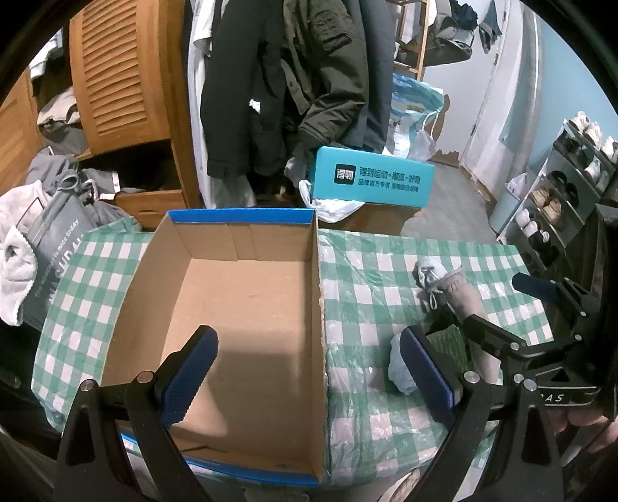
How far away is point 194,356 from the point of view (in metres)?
0.09

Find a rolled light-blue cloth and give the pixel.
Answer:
(398, 365)

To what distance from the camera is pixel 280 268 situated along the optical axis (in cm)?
38.2

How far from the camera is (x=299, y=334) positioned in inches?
12.55

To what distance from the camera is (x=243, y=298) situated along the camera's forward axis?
346 millimetres

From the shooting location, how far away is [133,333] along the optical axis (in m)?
0.22

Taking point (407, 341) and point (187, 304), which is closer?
point (407, 341)

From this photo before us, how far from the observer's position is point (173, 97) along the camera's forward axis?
1.617 feet

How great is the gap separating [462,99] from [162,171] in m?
1.91

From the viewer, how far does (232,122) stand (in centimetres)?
48.7

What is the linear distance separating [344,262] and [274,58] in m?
0.51

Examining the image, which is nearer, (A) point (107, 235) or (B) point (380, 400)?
(B) point (380, 400)

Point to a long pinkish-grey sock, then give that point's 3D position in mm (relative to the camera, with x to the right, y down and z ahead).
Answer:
[469, 301], at (242, 62, 292)

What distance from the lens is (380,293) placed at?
1.241 ft

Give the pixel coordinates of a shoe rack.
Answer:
(559, 192)

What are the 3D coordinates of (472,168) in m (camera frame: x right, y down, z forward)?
(1.336, -0.748, 1.469)

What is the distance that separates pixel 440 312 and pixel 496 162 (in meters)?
1.69

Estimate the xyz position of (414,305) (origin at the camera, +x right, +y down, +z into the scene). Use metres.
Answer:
(0.185, 0.077, 0.375)

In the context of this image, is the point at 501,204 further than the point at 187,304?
Yes

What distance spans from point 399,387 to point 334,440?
10.6 centimetres
